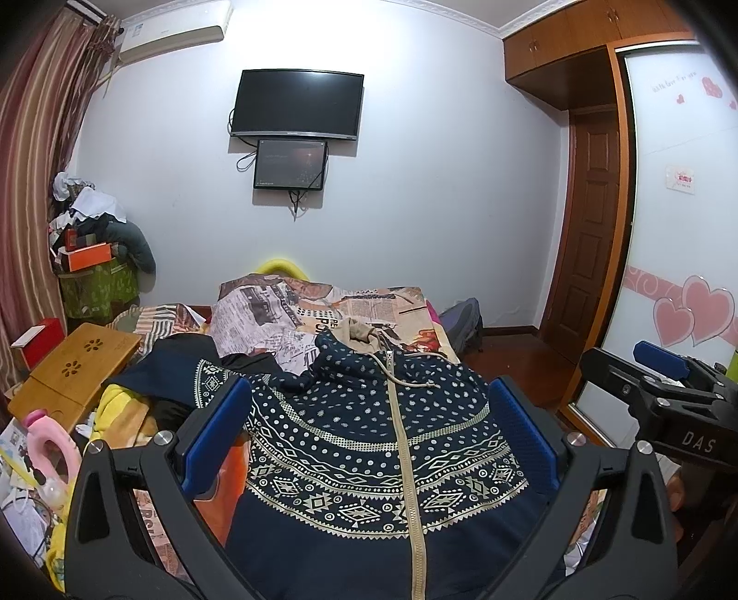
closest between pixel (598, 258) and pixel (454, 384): pixel (454, 384)
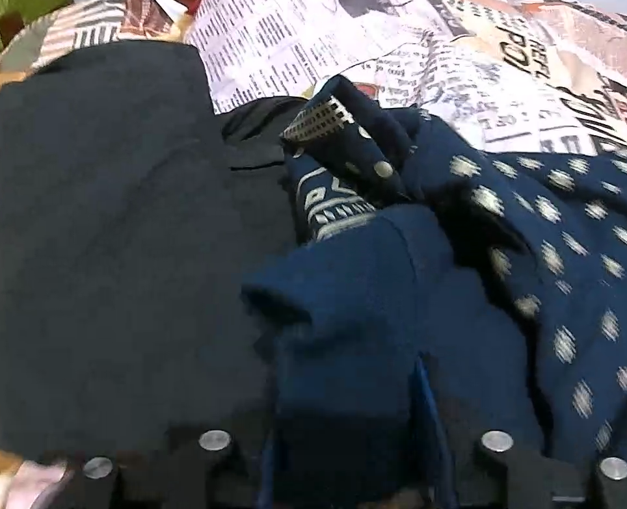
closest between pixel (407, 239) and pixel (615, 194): pixel (407, 239)
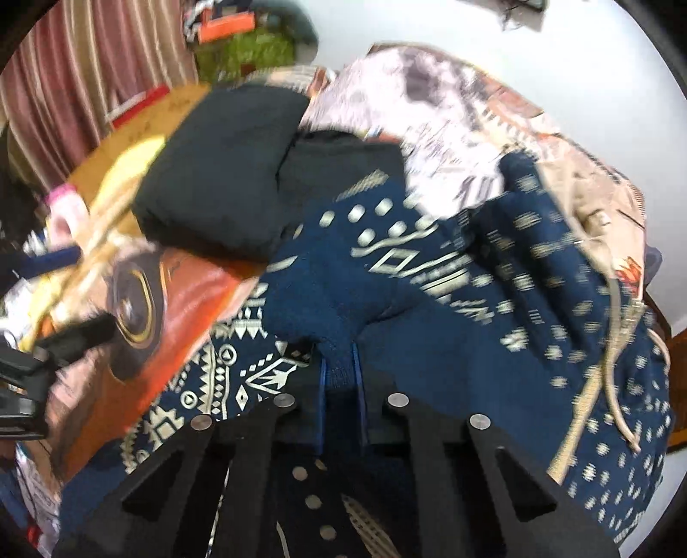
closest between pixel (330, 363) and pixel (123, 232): pixel (330, 363)
